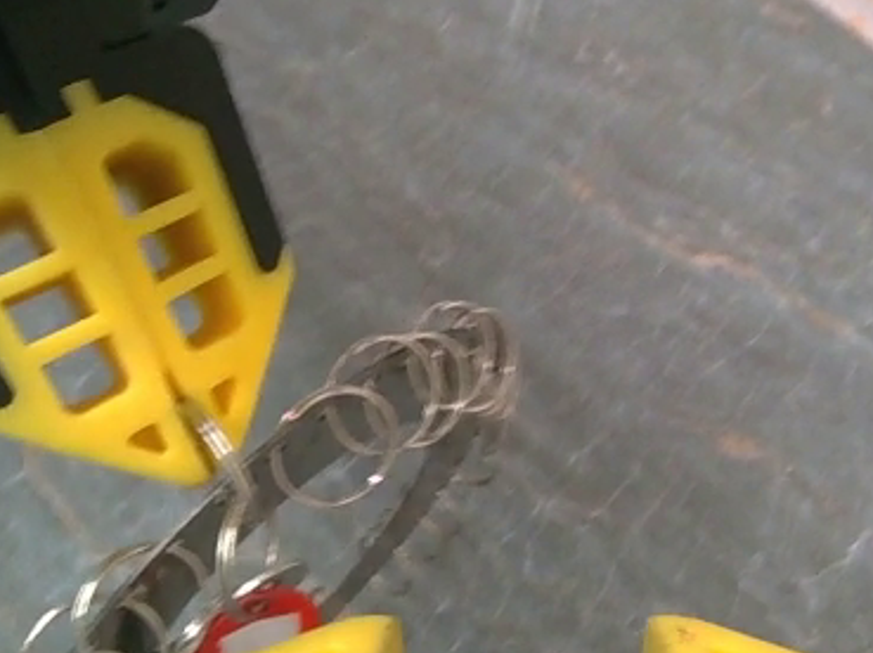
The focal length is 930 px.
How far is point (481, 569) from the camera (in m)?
0.329
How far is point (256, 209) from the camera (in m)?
0.144
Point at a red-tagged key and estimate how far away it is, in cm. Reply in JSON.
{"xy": [275, 613], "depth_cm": 15.8}
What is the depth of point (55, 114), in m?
0.122
